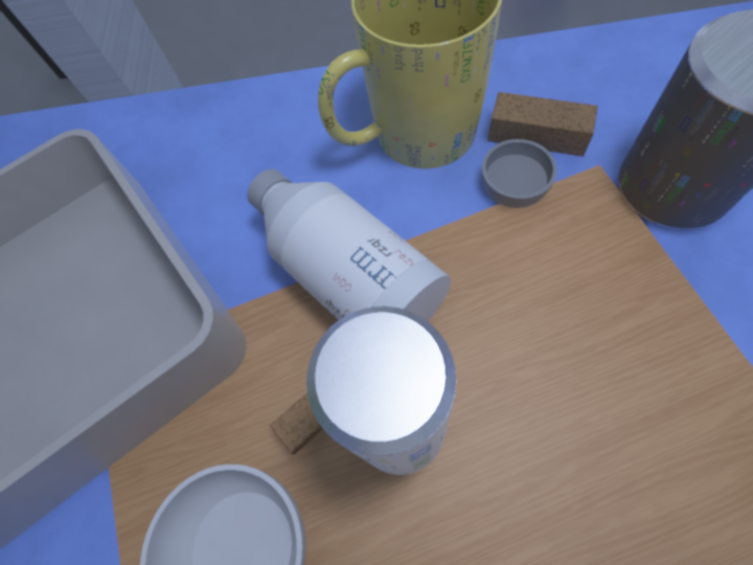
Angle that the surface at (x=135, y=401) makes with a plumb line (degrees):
1°
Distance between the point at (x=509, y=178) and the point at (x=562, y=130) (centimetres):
4.8 centimeters
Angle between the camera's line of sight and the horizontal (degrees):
65°
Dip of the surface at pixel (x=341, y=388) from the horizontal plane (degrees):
0°
